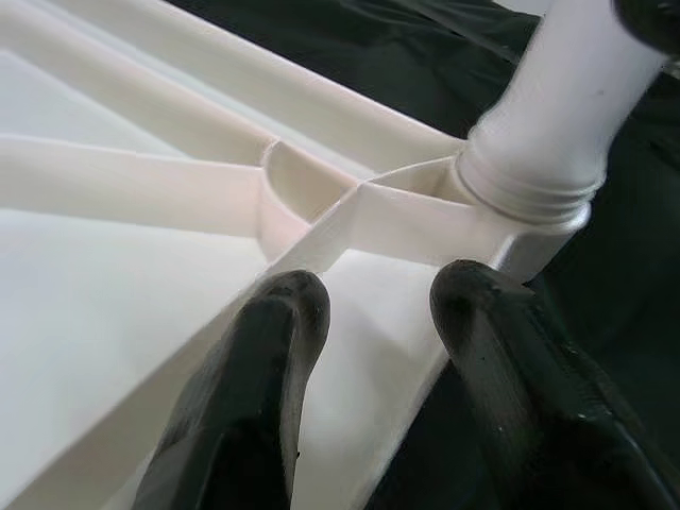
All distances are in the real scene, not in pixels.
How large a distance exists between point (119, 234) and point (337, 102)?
0.110m

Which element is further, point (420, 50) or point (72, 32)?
point (420, 50)

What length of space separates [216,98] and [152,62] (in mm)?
46

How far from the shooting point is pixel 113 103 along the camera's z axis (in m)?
0.212

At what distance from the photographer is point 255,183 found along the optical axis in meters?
0.167

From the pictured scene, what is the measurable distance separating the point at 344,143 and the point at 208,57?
84 millimetres

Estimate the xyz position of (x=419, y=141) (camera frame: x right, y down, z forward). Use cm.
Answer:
(3.2, -4.9, 19.1)

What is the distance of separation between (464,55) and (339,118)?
0.227 metres

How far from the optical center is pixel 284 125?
0.713ft

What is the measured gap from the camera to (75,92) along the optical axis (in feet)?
0.720

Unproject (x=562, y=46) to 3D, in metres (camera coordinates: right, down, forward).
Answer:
(0.067, -0.064, 0.134)

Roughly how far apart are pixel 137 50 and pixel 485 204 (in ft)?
0.670

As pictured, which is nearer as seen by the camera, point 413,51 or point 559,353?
point 559,353

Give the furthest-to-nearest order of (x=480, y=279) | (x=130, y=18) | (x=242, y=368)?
(x=130, y=18) → (x=480, y=279) → (x=242, y=368)

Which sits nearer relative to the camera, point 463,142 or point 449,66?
point 463,142

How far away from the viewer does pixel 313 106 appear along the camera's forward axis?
0.205m

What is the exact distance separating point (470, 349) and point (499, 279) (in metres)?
0.015

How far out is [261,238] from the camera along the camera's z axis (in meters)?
0.175

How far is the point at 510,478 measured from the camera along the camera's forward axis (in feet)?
0.219

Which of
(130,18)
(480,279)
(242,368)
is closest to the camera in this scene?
(242,368)

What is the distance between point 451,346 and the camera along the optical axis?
0.093 meters

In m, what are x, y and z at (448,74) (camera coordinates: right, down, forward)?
(0.080, -0.139, 0.338)

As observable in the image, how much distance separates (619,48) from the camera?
0.419 ft
